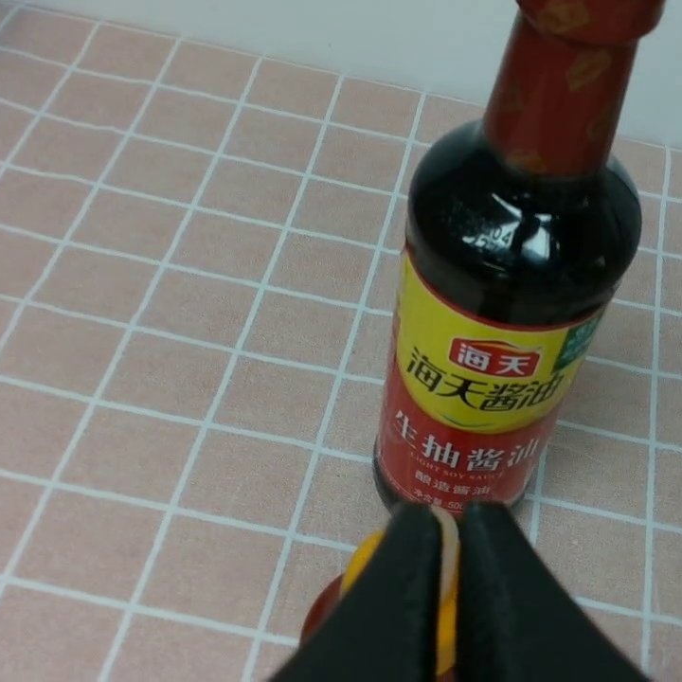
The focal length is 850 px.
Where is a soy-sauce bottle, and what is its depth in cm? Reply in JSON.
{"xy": [509, 312], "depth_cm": 21.6}
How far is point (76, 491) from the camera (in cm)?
33.3
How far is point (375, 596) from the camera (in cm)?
8.8
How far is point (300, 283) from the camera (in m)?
0.406
